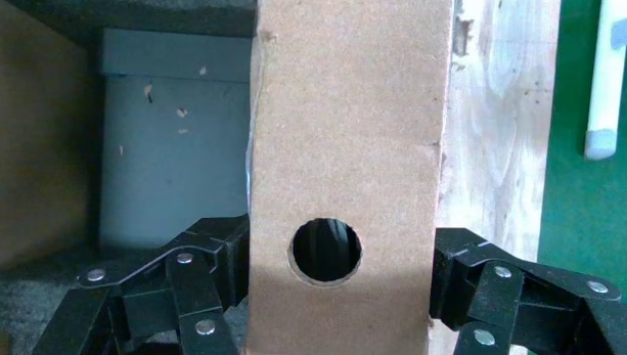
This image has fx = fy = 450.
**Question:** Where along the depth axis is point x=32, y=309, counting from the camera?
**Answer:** about 0.336 m

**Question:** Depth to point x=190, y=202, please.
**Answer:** about 0.427 m

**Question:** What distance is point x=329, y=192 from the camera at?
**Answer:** about 0.120 m

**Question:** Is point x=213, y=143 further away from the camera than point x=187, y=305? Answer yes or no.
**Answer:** yes

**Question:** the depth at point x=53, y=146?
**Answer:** about 0.395 m

